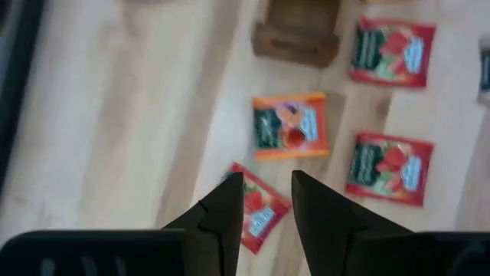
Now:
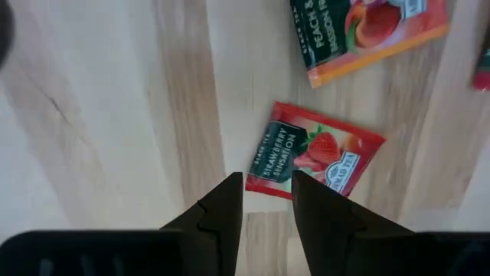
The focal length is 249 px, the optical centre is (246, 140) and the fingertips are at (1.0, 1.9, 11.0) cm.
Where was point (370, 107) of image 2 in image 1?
[287, 184]
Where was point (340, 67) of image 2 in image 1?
[273, 154]
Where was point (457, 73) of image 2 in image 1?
[337, 179]
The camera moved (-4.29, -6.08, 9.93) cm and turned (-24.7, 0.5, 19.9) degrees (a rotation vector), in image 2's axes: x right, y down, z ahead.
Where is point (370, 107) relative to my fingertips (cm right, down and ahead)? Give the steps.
In image 1: (287, 184)
Lens distortion: small
Without the rotation = (287, 184) rotated by (24.7, -0.5, -19.9) degrees = (280, 60)
Shift in x = 280 - 370 = -90 px
Pixels from centre = 280 - 246 = 34 px
Depth = (focal length × move right - pixels from centre × move ahead) / shift = (249 × (-4.29) - 34 × 9.93) / (-90) = (-1068.21 - 337.62) / (-90) = -1405.83 / (-90) = 15.6 cm
Right of the camera = (x - centre x) × depth / focal length = (370 - 246) × 15.6 / 249 = 7.8 cm
Down from the camera = (y - centre y) × depth / focal length = (107 - 140) × 15.6 / 249 = -2.1 cm
From the fingertips = (right, down, depth) - fingertips = (7.8, -2.1, 15.6) - (1.0, 1.9, 11.0) = (6.8, -4.0, 4.6) cm
Is that point where the fingertips would close? no
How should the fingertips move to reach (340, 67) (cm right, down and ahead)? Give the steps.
In image 1: (273, 154)
Lens distortion: small
Without the rotation = (273, 154) rotated by (24.7, -0.5, -19.9) degrees = (257, 33)
Shift in x = 257 - 340 = -83 px
Pixels from centre = 257 - 246 = 11 px
Depth = (focal length × move right - pixels from centre × move ahead) / shift = (249 × (-4.29) - 11 × 9.93) / (-83) = (-1068.21 - 109.23) / (-83) = -1177.44 / (-83) = 14.2 cm
Right of the camera = (x - centre x) × depth / focal length = (340 - 246) × 14.2 / 249 = 5.4 cm
Down from the camera = (y - centre y) × depth / focal length = (67 - 140) × 14.2 / 249 = -4.2 cm
From the fingertips = (right, down, depth) - fingertips = (5.4, -4.2, 14.2) - (1.0, 1.9, 11.0) = (4.4, -6.1, 3.2) cm
Is that point where the fingertips would close? no
